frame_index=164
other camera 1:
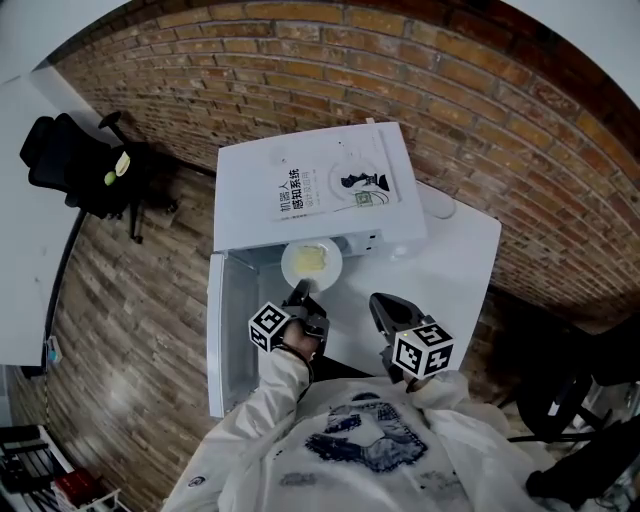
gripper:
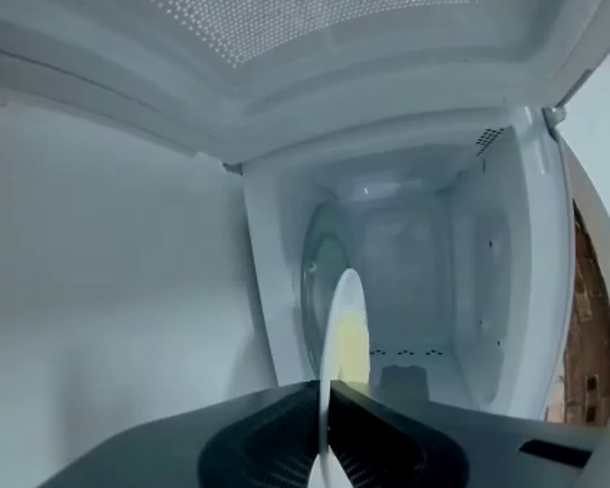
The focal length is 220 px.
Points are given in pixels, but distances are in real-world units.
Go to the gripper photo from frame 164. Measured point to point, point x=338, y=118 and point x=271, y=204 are 81 millimetres apart.
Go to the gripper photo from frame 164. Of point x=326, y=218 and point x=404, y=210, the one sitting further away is point x=404, y=210.
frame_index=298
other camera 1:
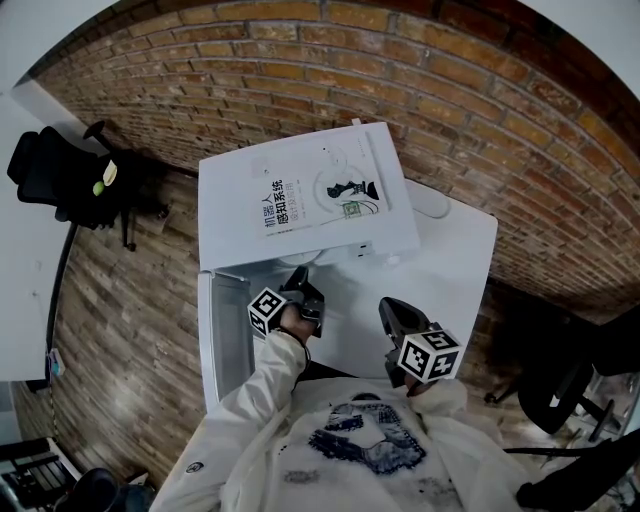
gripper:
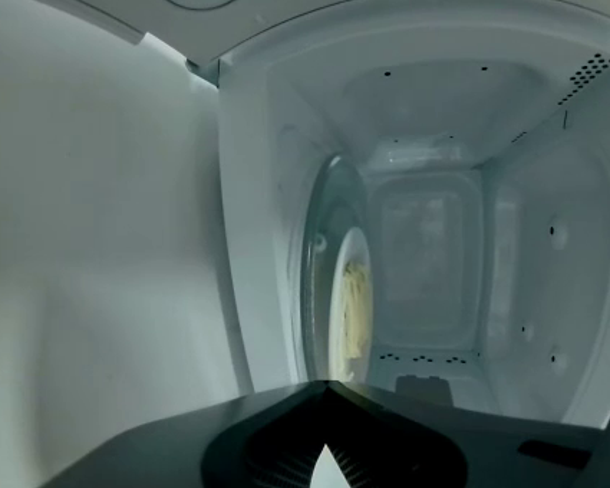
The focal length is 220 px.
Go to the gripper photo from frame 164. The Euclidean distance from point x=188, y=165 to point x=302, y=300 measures 140 millimetres.
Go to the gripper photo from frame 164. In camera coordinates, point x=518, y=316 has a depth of 110 millimetres.
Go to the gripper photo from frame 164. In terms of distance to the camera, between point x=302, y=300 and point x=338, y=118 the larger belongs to point x=302, y=300.
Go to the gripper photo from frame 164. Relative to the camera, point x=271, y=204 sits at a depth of 173 millimetres.
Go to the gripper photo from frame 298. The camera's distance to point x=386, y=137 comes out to 228 millimetres.
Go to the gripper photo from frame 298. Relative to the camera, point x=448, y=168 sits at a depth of 261 millimetres.
